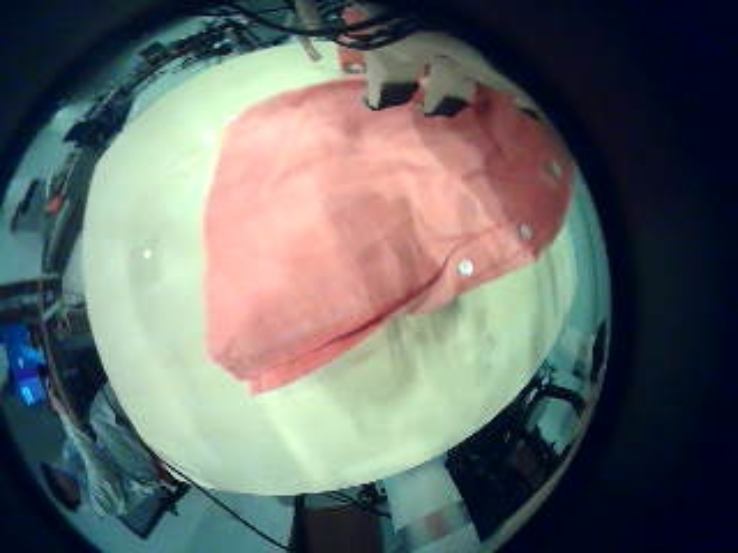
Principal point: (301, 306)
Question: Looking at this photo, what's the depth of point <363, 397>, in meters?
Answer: 0.136

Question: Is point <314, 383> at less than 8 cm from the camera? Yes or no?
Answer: No.

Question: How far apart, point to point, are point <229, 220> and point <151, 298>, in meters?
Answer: 0.121

